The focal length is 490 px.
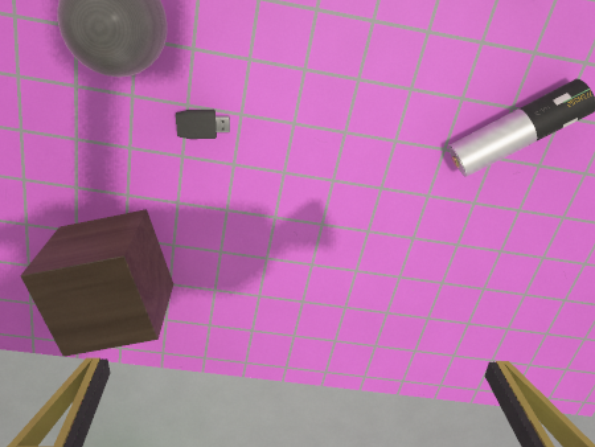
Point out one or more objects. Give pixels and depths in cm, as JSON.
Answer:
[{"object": "battery", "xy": [522, 127], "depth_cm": 23.6}, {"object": "plug", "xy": [200, 123], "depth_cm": 23.6}, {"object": "ball", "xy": [111, 20], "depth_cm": 17.9}, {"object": "cube", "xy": [101, 283], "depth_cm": 22.2}]

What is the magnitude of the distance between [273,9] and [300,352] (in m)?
0.20

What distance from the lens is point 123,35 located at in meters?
0.18

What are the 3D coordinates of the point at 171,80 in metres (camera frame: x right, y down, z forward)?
(-0.061, -0.069, 0.231)

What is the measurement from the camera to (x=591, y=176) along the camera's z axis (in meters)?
0.27

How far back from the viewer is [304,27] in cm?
22.5

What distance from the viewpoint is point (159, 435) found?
5.075 feet

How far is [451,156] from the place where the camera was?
25.9 centimetres

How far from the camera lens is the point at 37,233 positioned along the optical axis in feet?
0.86

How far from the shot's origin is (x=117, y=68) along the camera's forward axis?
0.632 ft

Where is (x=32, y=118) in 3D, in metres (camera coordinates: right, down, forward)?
(-0.131, -0.052, 0.234)

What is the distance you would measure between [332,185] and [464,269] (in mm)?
98

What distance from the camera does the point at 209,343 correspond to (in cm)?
30.5
